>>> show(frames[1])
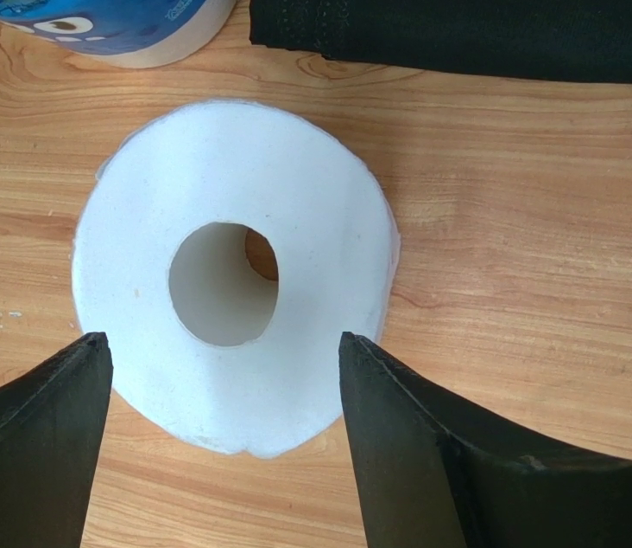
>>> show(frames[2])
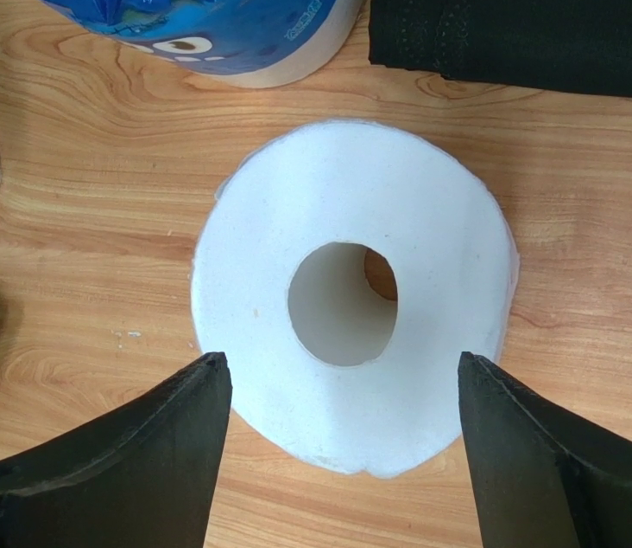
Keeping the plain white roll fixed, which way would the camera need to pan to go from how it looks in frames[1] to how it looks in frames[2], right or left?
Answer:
Left
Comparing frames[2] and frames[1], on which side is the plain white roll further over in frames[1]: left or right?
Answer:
Left
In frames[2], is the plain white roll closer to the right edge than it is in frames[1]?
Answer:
Yes
